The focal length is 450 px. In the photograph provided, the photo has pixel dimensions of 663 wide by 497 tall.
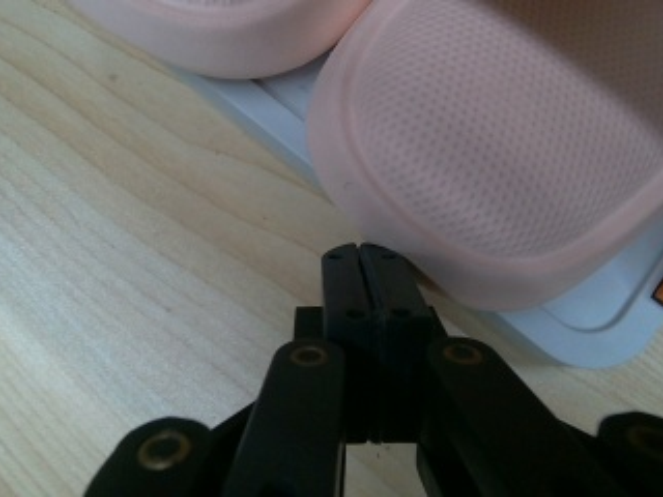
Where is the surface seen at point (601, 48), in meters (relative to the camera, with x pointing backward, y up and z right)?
(-0.111, 0.049, 0.066)

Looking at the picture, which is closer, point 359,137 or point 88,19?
point 359,137

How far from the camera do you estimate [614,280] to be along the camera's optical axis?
5.05 inches

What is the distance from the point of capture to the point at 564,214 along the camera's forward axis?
111mm

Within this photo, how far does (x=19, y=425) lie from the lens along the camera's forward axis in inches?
4.71

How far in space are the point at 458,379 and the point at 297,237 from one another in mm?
76

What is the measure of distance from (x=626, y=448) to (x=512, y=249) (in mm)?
61

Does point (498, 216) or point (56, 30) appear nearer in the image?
point (498, 216)

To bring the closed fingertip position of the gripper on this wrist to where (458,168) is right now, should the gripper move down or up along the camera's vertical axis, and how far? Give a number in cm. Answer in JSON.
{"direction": "up", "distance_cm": 2.8}

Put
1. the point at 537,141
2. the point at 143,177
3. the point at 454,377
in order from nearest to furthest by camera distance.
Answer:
the point at 454,377 → the point at 537,141 → the point at 143,177

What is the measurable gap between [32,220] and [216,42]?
0.07 metres

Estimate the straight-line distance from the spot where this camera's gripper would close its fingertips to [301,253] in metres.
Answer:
0.03

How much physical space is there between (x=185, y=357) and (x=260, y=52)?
85 mm

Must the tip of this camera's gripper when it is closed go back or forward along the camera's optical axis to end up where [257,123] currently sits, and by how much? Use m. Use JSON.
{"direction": "forward", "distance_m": 0.018}

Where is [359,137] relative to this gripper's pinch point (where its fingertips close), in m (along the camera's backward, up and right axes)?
(-0.004, 0.037, 0.001)

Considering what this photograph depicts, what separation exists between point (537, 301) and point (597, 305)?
22mm

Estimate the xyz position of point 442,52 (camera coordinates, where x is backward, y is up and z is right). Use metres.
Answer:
(-0.113, 0.049, 0.028)

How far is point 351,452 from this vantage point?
125mm

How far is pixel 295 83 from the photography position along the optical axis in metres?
0.14

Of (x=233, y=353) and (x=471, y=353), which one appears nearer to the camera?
(x=471, y=353)

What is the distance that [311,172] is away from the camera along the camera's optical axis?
13.1 centimetres

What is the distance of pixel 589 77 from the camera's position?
0.363 feet

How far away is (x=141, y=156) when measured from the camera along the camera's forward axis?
0.436 feet

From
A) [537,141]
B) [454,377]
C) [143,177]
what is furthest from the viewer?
[143,177]

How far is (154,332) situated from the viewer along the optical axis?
126 millimetres

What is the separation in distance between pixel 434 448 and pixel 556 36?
100 millimetres

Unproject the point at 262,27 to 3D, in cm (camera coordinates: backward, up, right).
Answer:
(-10.9, 5.4, -1.7)
